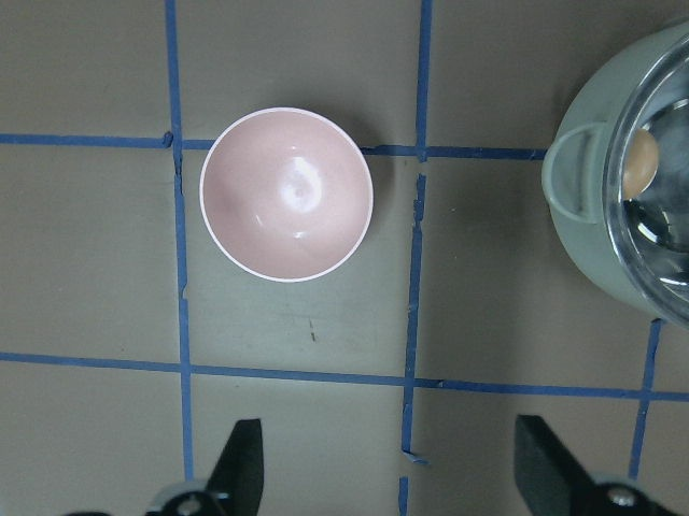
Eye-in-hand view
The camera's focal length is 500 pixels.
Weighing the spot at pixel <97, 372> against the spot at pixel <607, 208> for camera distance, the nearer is the spot at pixel <607, 208>.
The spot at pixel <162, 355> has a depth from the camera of 534 mm.
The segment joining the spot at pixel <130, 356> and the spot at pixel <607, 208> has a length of 479 mm.
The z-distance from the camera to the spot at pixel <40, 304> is 532 mm.
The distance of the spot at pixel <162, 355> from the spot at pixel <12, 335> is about 168 mm.
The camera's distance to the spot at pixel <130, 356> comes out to 537 mm.
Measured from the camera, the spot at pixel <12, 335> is 542 mm away.
